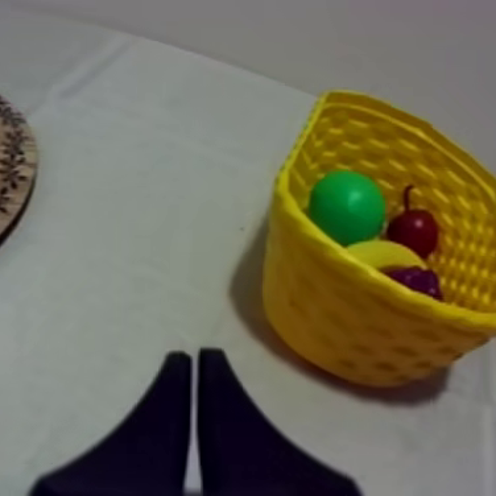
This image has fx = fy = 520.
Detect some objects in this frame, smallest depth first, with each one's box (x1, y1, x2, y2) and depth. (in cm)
1. purple grape bunch: [385, 266, 443, 301]; 34.7 cm
2. yellow banana: [344, 240, 427, 269]; 37.6 cm
3. green ball: [309, 170, 387, 245]; 38.5 cm
4. red cherry: [387, 185, 439, 259]; 40.8 cm

